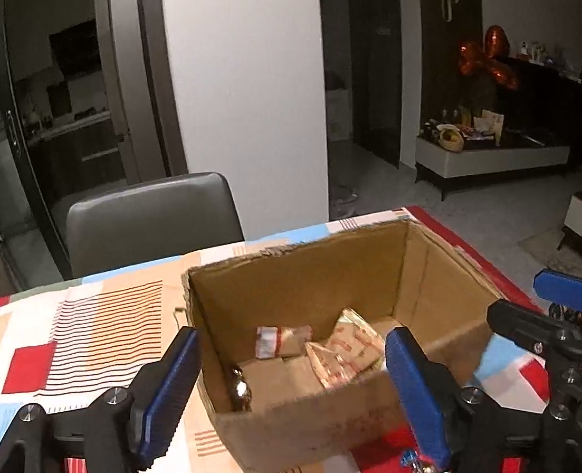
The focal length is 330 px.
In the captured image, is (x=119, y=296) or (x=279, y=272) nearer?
(x=279, y=272)

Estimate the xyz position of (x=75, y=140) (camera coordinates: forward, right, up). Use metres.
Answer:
(2.601, -2.125, 0.966)

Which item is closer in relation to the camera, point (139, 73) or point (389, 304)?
point (389, 304)

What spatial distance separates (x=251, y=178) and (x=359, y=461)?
4.003ft

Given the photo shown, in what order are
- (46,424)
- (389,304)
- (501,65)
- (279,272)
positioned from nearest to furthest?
1. (46,424)
2. (279,272)
3. (389,304)
4. (501,65)

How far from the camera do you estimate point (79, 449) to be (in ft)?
0.193

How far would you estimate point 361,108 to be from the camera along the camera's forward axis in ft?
10.521

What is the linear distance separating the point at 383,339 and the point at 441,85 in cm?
244.3

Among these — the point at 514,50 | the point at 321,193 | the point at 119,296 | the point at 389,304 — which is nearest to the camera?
the point at 389,304

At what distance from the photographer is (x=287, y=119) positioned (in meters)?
1.270

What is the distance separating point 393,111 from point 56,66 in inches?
135.53

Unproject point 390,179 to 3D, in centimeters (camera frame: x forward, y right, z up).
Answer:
(256.8, 81.6, 47.2)

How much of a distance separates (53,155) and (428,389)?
11.763ft

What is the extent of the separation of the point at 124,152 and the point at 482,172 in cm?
242.9

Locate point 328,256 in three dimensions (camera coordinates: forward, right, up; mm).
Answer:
(311, 36, -19)

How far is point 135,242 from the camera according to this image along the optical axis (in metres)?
0.596

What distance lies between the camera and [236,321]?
316 millimetres

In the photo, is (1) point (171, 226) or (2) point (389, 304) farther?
(1) point (171, 226)

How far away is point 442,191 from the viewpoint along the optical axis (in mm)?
2245

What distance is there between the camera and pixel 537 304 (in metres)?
1.250

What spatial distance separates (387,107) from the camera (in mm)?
2737

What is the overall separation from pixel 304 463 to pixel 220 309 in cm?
16.8

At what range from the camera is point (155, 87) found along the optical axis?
1.052 meters
